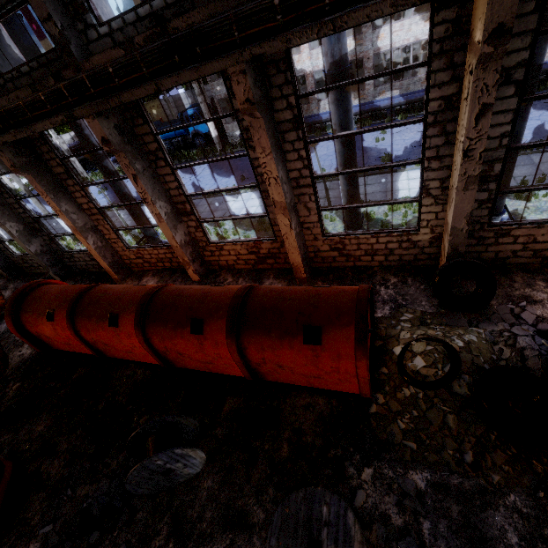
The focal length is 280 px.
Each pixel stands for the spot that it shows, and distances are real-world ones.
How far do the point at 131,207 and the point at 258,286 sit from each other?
27.4 feet

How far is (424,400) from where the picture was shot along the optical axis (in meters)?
5.91

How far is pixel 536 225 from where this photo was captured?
285 inches

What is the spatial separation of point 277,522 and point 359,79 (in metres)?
8.80

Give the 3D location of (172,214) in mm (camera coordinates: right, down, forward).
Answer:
(-3639, -2119, 10111)

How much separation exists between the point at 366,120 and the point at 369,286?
2098 centimetres

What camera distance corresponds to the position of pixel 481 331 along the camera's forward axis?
686cm

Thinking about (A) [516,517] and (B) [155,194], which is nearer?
(A) [516,517]

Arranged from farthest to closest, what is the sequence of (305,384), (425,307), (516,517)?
(425,307), (305,384), (516,517)

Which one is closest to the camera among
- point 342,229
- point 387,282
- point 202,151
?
point 387,282

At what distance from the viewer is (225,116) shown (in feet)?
24.9

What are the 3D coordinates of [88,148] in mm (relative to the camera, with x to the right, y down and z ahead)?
(-7073, -4780, 10820)

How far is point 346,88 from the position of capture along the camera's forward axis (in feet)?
23.9

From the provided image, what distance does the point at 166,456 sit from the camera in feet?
18.3

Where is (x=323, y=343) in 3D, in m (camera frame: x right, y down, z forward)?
(1.04, 1.45, 5.89)

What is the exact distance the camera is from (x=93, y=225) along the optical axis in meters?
12.2

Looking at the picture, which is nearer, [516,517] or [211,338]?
[516,517]

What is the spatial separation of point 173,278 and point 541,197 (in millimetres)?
14797

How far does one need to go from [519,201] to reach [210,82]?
2531 cm

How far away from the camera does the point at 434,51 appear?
558cm

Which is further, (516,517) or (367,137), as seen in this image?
(367,137)

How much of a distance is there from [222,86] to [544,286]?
27248 millimetres

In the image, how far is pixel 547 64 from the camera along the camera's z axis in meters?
17.3
